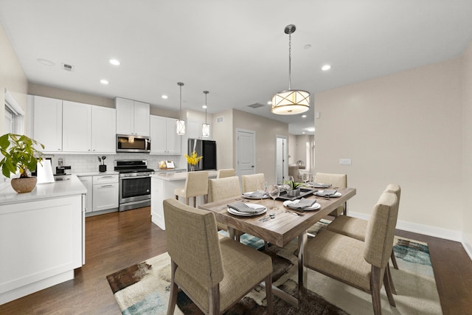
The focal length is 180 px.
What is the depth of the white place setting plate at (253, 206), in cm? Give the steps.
Edges: (226, 210), (267, 210)
Physical size: about 31.4 cm
Size in the image = 267 - 226 = 41 px
Distance from the camera = focal length * physical size / size in the image = 180 * 31.4 / 41 = 137.9 cm
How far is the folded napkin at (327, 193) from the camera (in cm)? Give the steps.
Edges: (314, 193), (337, 192)
Physical size: about 25.7 cm
Size in the image = sqrt((337 - 314)^2 + (193 - 192)^2) = 23 px
Distance from the camera = focal length * physical size / size in the image = 180 * 25.7 / 23 = 201.1 cm
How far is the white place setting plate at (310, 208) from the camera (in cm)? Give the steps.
Edges: (282, 203), (320, 207)
Physical size: about 33.0 cm
Size in the image = sqrt((320 - 282)^2 + (207 - 203)^2) = 38 px
Distance from the camera = focal length * physical size / size in the image = 180 * 33.0 / 38 = 156.3 cm
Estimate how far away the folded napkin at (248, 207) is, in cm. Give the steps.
Edges: (227, 204), (262, 210)
Physical size: about 28.5 cm
Size in the image = sqrt((262 - 227)^2 + (210 - 204)^2) = 36 px
Distance from the camera = focal length * physical size / size in the image = 180 * 28.5 / 36 = 142.5 cm
